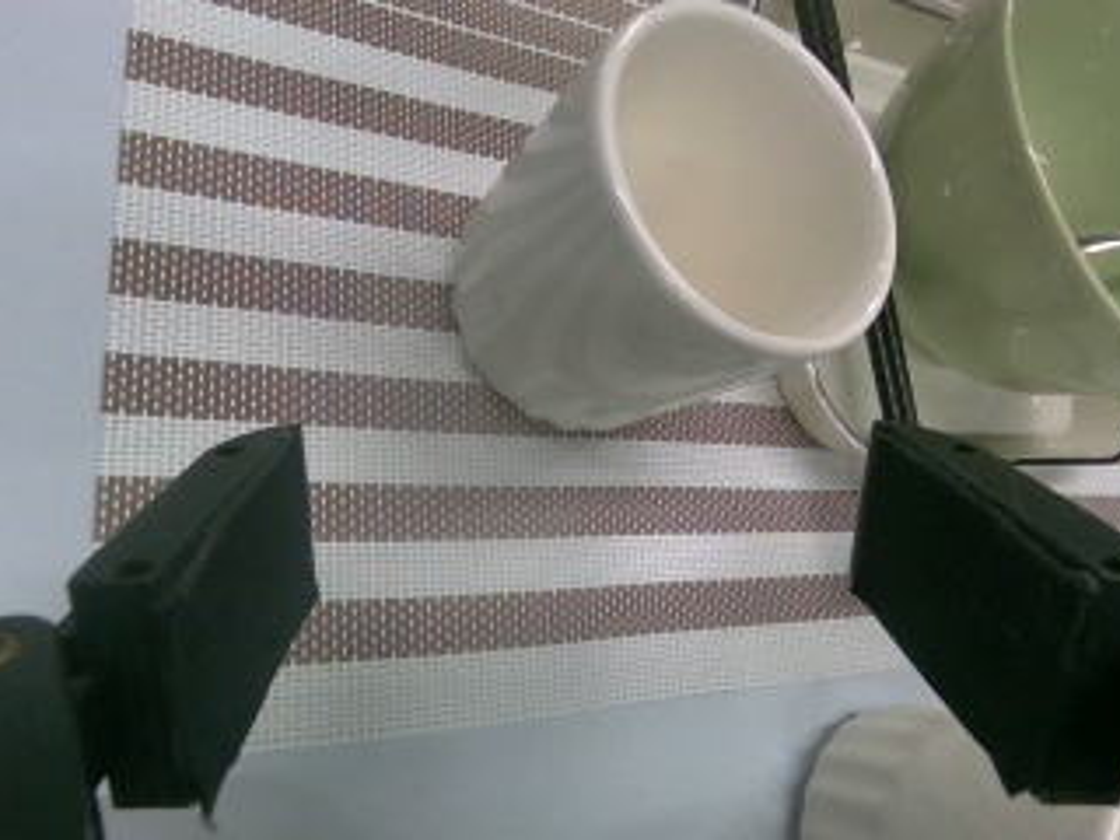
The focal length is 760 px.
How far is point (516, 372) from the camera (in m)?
0.153
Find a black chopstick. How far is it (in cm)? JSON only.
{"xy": [894, 383], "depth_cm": 19.3}
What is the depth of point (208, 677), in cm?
6.9
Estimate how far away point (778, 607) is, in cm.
19.1
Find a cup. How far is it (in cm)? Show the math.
Position in the image: (754, 183)
Endpoints: (457, 283), (865, 135)
Size in pixels = sqrt((865 - 457)^2 + (283 - 135)^2) = 434 px
True size ≈ 8.1 cm
Distance = focal length * true size / size in pixels = 760 * 8.1 / 434 = 14.2 cm
